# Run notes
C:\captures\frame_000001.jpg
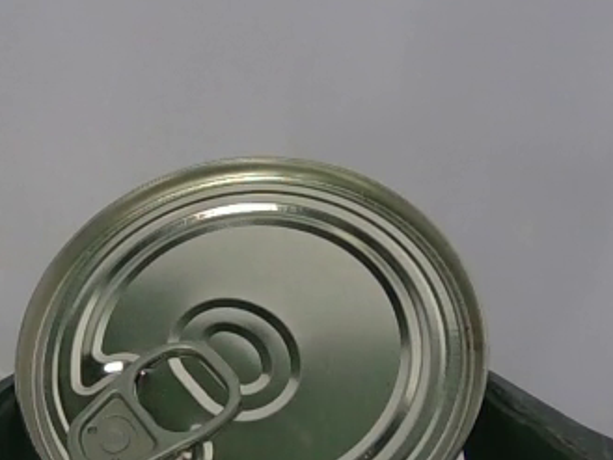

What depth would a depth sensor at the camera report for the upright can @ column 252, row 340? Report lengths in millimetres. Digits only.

132

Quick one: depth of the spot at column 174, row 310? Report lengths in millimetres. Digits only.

134

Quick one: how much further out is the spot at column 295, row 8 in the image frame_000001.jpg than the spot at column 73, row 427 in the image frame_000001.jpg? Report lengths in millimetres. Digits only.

180

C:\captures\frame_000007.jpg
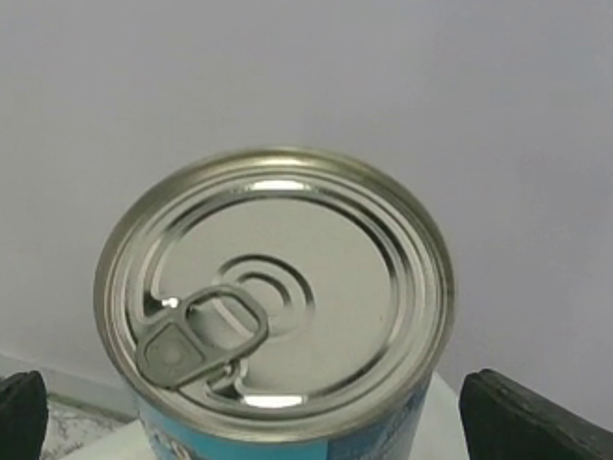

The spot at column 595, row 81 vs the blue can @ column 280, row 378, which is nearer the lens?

blue can @ column 280, row 378

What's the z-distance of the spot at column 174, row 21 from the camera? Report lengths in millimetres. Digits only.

359

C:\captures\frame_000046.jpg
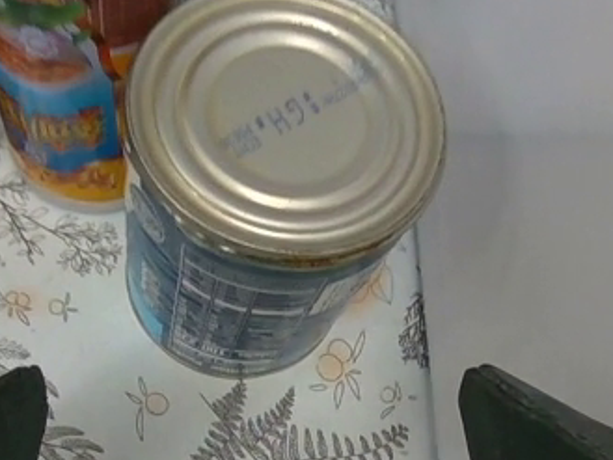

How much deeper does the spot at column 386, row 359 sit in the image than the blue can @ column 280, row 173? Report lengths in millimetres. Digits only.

102

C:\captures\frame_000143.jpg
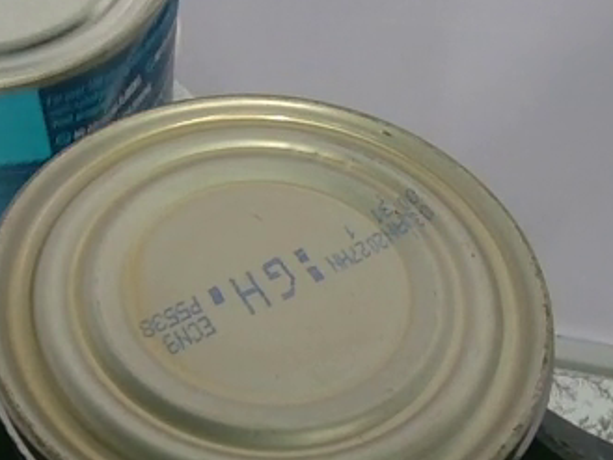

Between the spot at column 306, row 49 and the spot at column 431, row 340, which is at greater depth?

spot at column 306, row 49

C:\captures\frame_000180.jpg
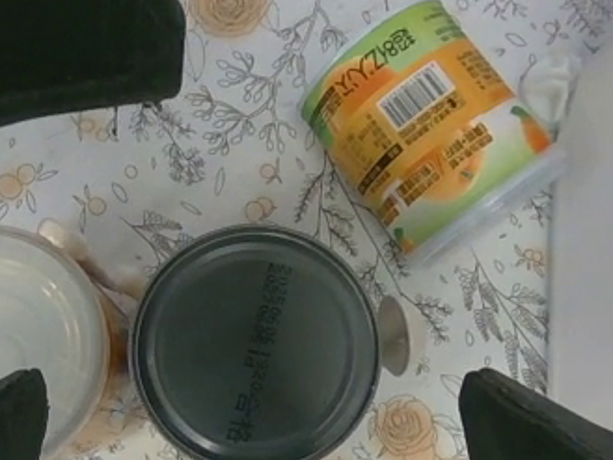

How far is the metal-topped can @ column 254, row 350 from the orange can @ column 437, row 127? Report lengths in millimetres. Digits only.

132

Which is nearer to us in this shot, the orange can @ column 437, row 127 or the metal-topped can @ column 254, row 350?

metal-topped can

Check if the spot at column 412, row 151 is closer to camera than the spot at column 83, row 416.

no

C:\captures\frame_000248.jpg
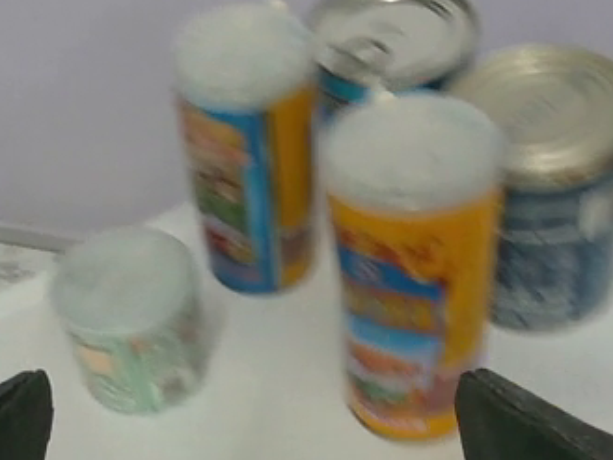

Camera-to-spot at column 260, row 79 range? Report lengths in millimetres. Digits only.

312

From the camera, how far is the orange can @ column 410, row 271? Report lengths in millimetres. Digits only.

264

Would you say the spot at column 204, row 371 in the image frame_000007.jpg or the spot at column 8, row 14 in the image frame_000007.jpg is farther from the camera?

spot at column 8, row 14 in the image frame_000007.jpg

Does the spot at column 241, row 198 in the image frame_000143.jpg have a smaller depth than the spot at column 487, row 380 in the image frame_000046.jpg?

yes

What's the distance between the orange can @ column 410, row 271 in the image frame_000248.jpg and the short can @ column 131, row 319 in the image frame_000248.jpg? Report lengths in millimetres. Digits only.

125

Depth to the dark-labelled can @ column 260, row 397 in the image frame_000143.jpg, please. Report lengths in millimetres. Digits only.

92

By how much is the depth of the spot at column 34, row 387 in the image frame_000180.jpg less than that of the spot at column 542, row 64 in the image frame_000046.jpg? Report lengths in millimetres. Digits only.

75

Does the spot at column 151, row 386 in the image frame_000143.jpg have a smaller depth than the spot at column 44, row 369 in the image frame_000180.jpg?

yes

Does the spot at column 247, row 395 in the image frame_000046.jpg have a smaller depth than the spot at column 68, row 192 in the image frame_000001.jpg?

yes

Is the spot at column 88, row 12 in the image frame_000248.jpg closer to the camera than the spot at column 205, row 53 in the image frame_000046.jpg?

no

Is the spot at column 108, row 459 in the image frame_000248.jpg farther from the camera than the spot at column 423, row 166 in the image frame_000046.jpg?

yes

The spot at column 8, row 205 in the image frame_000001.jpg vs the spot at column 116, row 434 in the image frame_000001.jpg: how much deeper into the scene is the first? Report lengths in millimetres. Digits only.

328

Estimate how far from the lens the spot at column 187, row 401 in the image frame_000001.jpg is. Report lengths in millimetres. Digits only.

124

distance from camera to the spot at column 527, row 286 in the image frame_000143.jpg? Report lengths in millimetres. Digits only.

110

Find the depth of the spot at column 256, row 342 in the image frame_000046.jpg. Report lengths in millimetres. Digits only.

232

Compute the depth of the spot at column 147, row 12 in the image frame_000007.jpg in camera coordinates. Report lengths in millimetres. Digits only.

360

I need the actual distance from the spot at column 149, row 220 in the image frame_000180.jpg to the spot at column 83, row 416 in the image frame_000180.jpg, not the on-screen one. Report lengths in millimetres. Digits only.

166

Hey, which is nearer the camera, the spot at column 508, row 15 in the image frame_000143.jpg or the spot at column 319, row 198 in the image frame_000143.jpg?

spot at column 319, row 198 in the image frame_000143.jpg

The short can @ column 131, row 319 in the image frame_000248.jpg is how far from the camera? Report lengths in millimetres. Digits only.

310

